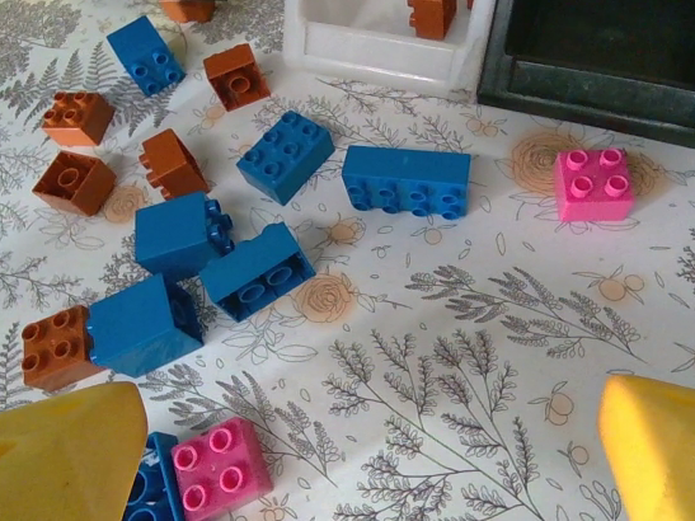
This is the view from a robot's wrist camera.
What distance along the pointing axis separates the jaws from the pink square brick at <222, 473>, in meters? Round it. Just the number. 0.07
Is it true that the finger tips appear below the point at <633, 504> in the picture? no
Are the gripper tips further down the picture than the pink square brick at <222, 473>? no
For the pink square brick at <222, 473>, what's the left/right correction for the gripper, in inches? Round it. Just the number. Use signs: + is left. 2
